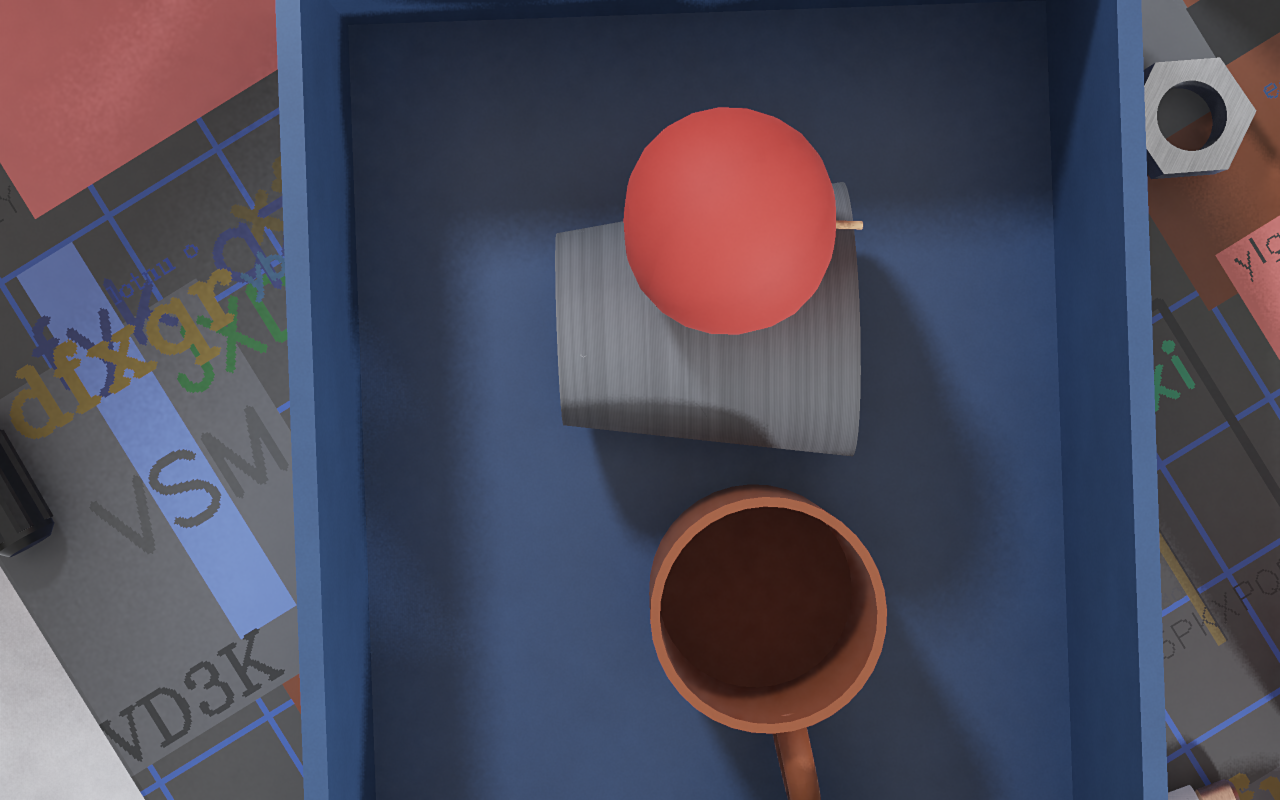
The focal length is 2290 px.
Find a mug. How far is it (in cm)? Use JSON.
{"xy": [767, 617], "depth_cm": 80.3}
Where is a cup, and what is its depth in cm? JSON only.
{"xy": [702, 371], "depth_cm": 72.6}
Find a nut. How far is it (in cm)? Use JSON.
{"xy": [1221, 106], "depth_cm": 79.4}
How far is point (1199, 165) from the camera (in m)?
0.789
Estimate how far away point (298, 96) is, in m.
0.689
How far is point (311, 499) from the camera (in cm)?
69.0
